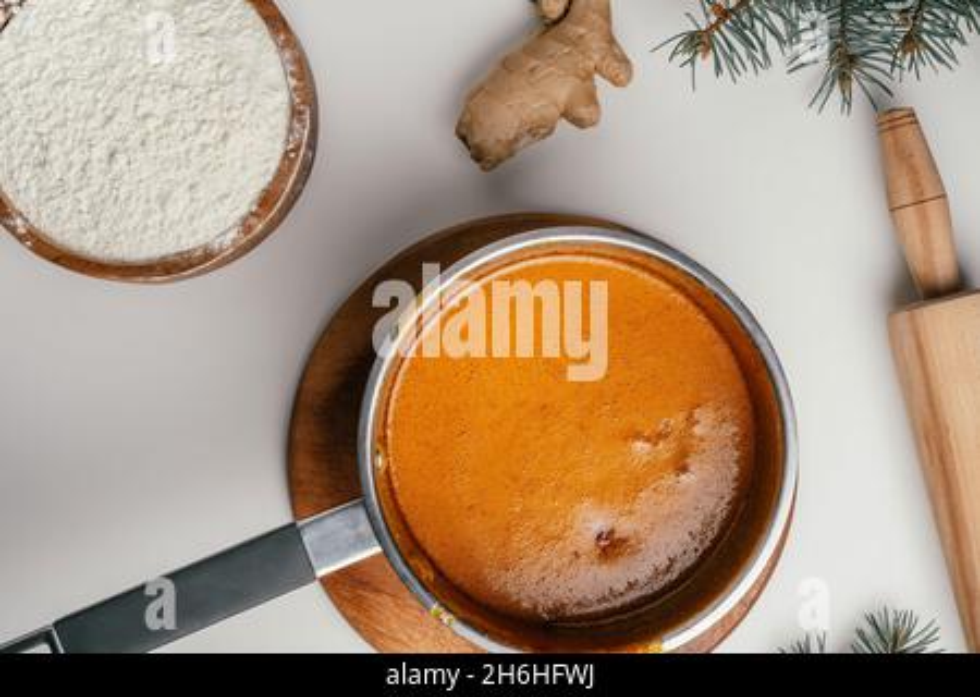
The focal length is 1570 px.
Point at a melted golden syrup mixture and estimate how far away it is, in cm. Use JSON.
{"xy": [576, 454], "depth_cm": 61.6}
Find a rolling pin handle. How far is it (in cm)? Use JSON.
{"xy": [920, 205], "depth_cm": 64.5}
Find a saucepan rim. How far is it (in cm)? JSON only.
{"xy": [628, 245], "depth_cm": 59.3}
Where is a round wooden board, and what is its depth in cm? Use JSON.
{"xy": [338, 445], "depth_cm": 64.4}
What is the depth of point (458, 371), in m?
0.61
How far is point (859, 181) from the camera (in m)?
0.67
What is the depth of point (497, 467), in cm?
61.6
